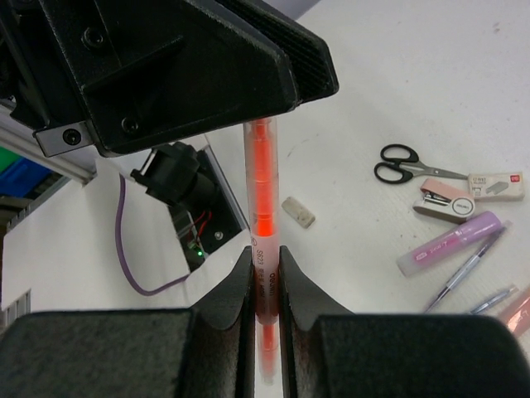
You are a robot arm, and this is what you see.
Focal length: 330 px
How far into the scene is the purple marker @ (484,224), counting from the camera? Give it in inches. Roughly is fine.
The purple marker @ (484,224) is at a depth of 14 in.
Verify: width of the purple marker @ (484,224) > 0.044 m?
no
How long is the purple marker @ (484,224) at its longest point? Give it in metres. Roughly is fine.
Lengthwise, the purple marker @ (484,224) comes in at around 0.12 m.
